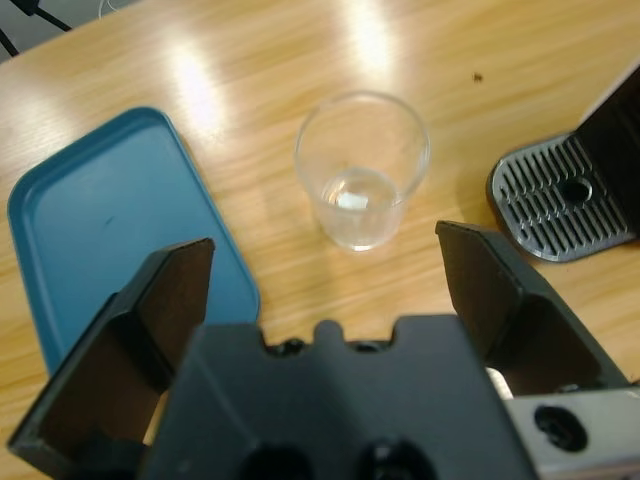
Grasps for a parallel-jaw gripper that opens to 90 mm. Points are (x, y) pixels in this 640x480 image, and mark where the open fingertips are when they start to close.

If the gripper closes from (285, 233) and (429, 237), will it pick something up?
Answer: No

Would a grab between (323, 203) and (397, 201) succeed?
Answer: No

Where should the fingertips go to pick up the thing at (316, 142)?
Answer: [[289, 172], [433, 169]]

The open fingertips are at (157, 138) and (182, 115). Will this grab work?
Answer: Yes

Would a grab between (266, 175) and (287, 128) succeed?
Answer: No

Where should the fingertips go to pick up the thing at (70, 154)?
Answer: [[55, 143], [74, 184]]

